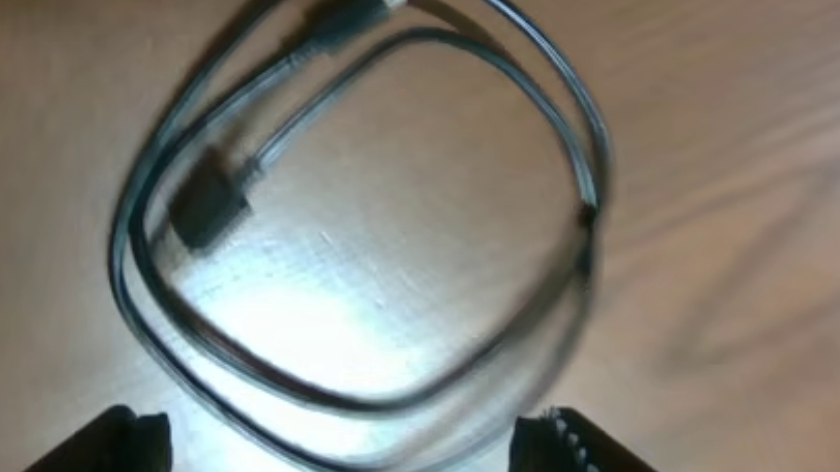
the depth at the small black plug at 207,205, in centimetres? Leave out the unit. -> 20.0
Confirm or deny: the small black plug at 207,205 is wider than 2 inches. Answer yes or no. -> No.
